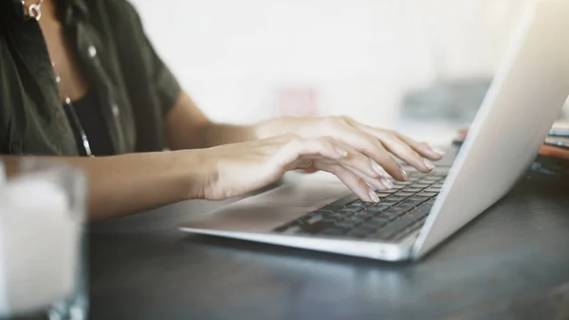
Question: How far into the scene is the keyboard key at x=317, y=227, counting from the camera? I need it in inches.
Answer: 28.9 inches

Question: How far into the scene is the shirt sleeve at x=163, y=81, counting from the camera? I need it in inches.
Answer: 52.1 inches

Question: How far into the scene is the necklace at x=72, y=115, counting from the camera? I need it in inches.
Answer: 45.3 inches

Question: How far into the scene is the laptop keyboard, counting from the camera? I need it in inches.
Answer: 30.0 inches

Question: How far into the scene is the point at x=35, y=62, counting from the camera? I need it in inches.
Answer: 41.3 inches

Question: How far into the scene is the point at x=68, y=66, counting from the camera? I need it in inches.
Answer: 46.5 inches

